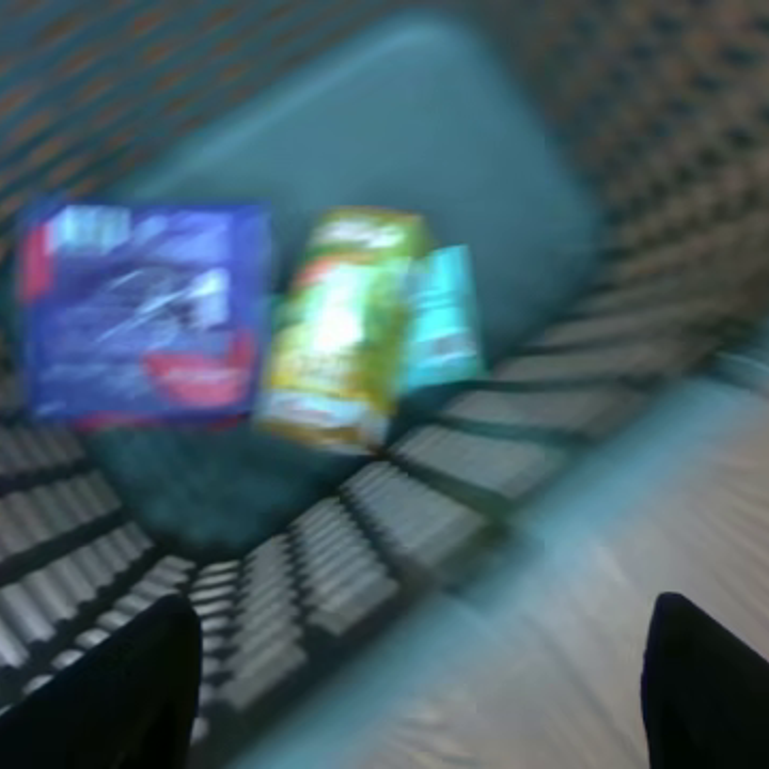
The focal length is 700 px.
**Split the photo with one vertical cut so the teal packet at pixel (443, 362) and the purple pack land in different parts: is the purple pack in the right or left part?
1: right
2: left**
2

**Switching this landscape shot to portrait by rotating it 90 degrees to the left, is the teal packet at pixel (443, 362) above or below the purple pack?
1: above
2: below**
1

